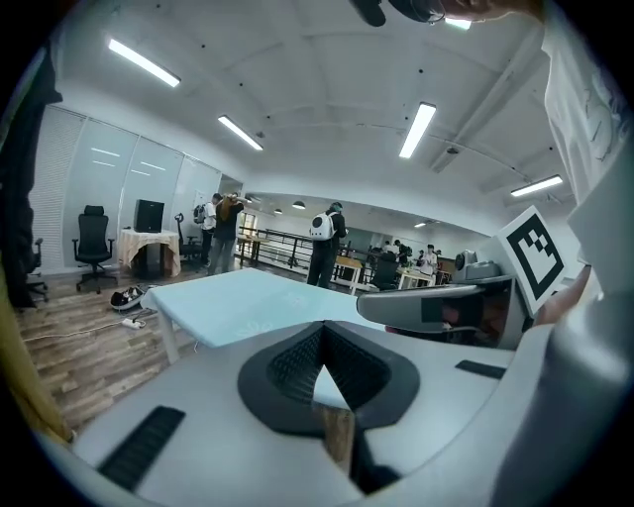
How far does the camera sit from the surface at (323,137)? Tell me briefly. Seen from the camera, the surface at (323,137) lies at a depth of 3.22 m.
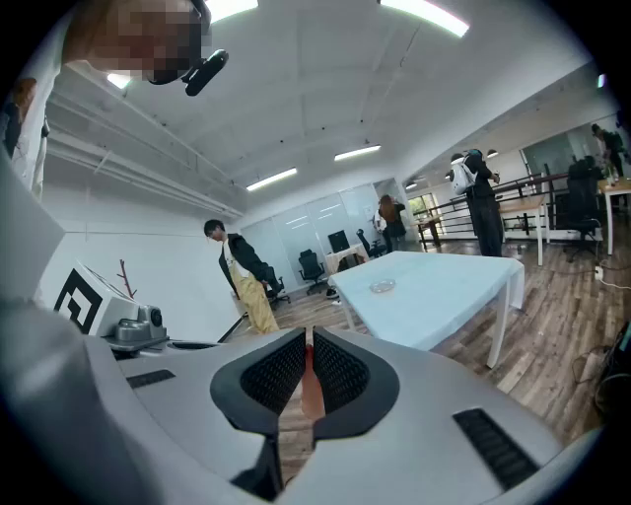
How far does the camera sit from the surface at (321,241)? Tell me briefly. Seen from the camera, the surface at (321,241) lies at a depth of 4.23 m.
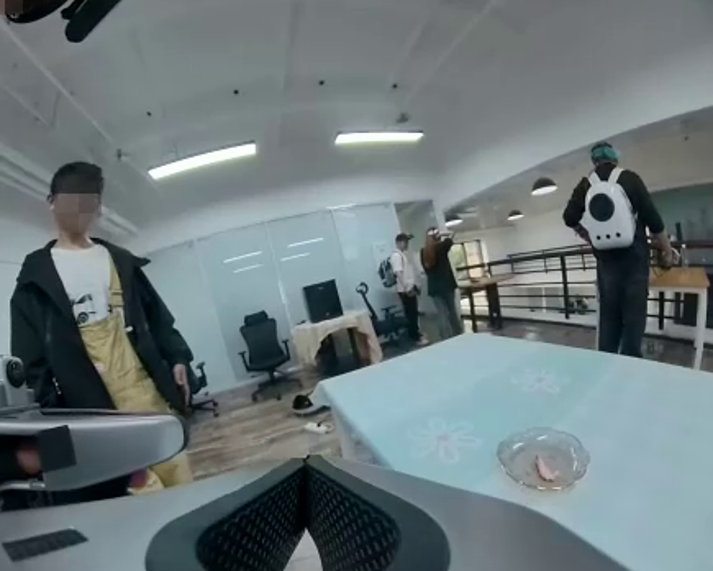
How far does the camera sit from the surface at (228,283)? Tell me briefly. Seen from the camera, the surface at (228,283) lies at a depth of 3.24 m.
